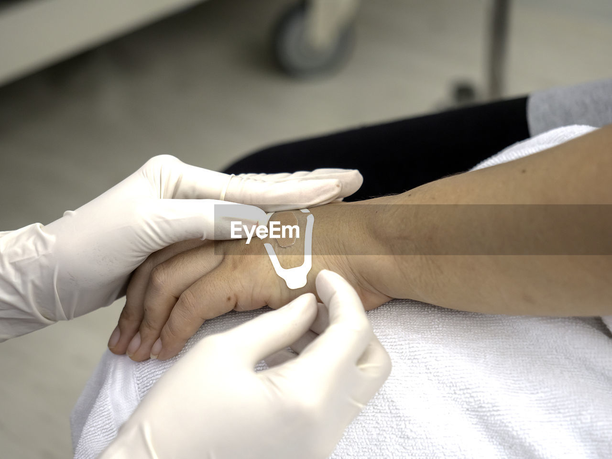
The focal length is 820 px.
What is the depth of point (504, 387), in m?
0.455
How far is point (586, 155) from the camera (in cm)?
41.7
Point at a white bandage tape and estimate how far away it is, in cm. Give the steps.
Location: (297, 271)
Edge pixels: (287, 286), (310, 211)
Size in pixels = sqrt((310 - 287)**2 + (286 - 211)**2) = 78 px
Real size ~ 4.8 cm
Distance from the camera = focal length * real size / size in pixels = 820 * 4.8 / 78 = 50.5 cm
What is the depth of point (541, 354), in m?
0.464
